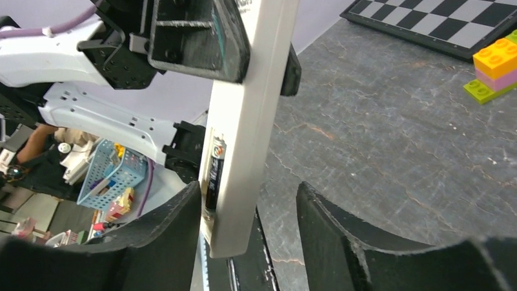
- closer to TCP (the battery at pixel x=218, y=147/the yellow-green block at pixel x=478, y=90): the battery
